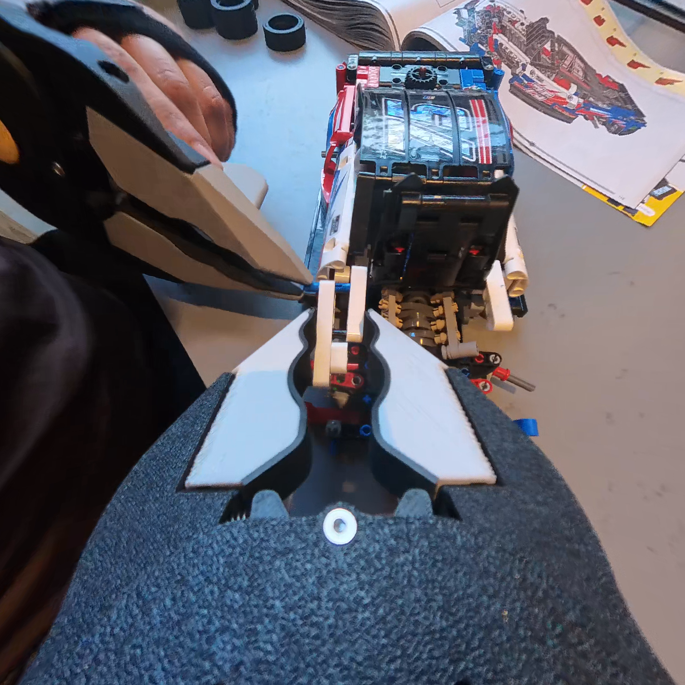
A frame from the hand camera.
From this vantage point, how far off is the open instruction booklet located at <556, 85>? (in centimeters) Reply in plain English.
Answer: The depth of the open instruction booklet located at <556, 85> is 26.0 centimetres.
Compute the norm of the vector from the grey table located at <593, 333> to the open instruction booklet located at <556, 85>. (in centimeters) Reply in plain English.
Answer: The straight-line distance between the grey table located at <593, 333> and the open instruction booklet located at <556, 85> is 24.2 centimetres.
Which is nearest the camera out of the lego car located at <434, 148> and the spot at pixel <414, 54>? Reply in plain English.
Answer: Of the lego car located at <434, 148> and the spot at pixel <414, 54>, the shallower in depth is the lego car located at <434, 148>.
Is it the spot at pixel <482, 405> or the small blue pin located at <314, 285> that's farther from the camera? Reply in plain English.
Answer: Between the spot at pixel <482, 405> and the small blue pin located at <314, 285>, the object deeper in the scene is the small blue pin located at <314, 285>.
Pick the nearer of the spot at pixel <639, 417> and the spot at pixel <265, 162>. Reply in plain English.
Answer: Of the spot at pixel <639, 417> and the spot at pixel <265, 162>, the shallower in depth is the spot at pixel <639, 417>.
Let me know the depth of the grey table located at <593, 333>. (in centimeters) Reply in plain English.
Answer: In this image, the depth of the grey table located at <593, 333> is roughly 18.2 centimetres.
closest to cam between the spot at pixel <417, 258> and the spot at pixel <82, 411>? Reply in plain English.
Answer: Of the two, the spot at pixel <417, 258> and the spot at pixel <82, 411>, the one nearest the camera is the spot at pixel <417, 258>.
